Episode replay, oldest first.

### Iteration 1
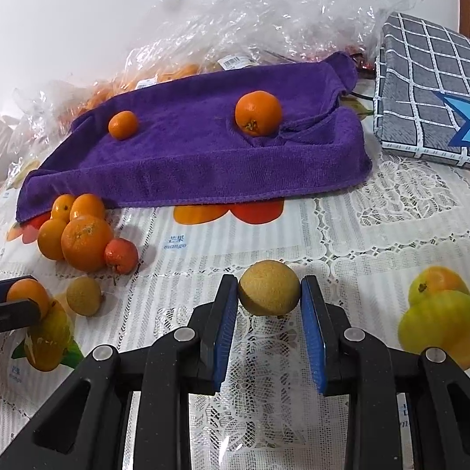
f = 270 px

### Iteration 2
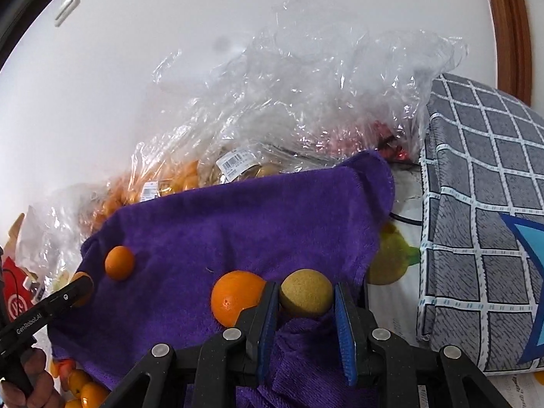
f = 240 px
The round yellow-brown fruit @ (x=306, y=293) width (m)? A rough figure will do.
0.03 m

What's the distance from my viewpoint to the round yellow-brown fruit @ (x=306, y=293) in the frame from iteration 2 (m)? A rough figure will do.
0.11 m

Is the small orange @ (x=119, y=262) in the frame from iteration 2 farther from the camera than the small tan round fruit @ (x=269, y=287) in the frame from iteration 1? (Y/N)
Y

